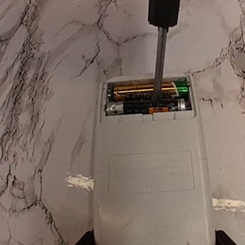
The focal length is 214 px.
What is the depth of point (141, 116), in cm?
10.7
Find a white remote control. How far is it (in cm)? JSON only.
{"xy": [149, 184], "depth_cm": 9.1}
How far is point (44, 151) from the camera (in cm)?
12.6
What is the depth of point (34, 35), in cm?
17.1
